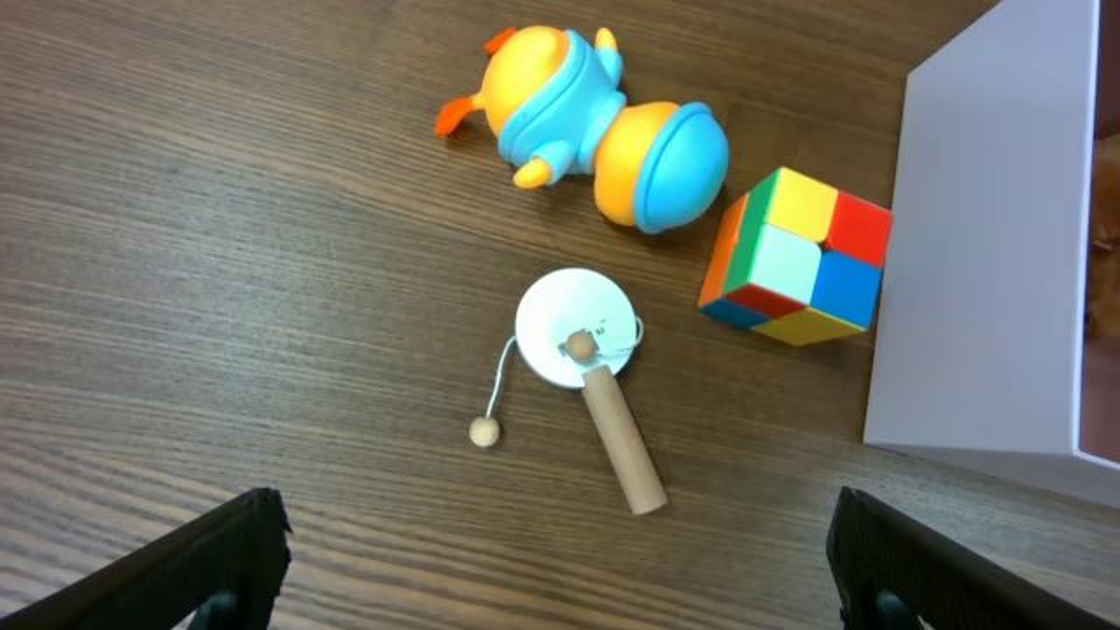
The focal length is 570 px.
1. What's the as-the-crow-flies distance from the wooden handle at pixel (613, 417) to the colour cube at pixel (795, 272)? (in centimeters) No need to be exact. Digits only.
9
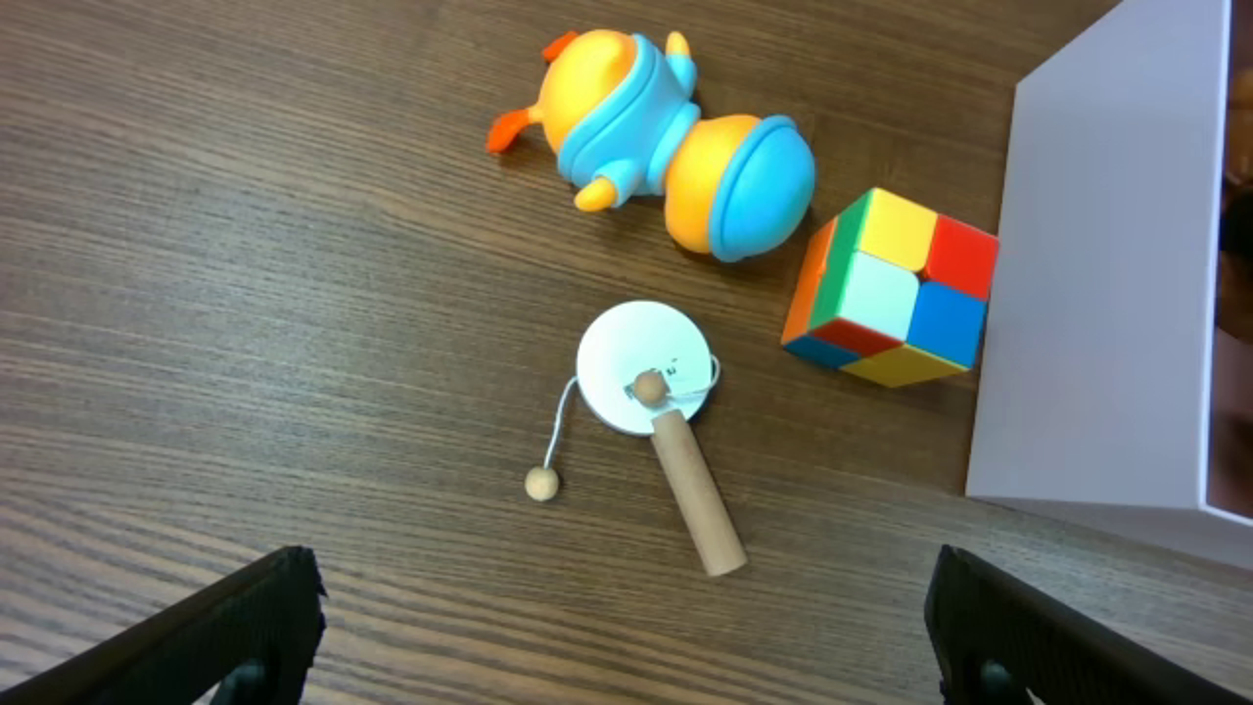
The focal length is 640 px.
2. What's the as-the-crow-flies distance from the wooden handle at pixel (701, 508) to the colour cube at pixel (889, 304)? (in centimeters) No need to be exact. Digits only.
9
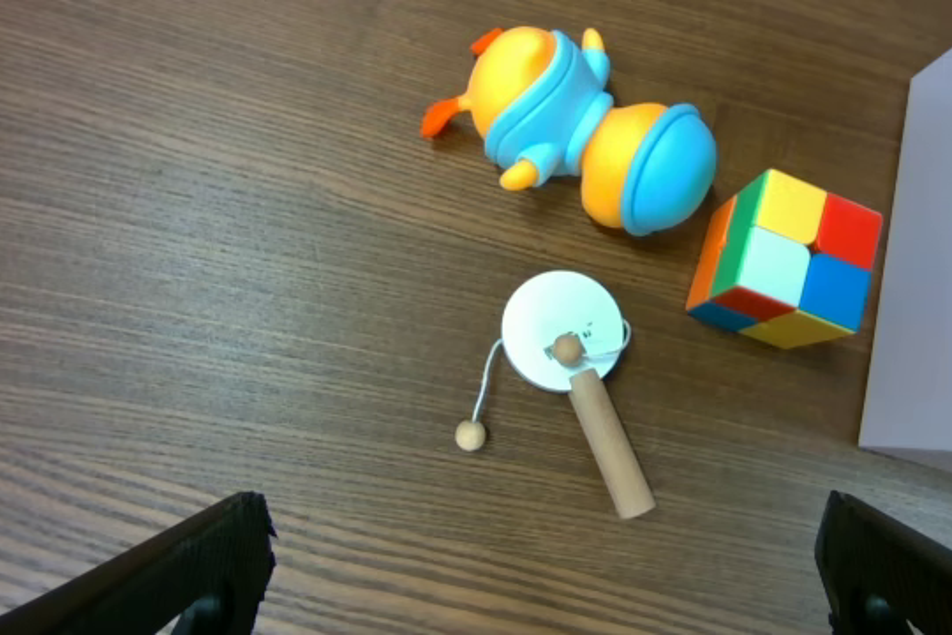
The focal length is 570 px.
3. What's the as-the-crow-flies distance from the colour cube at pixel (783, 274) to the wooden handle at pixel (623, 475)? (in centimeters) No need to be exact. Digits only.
10
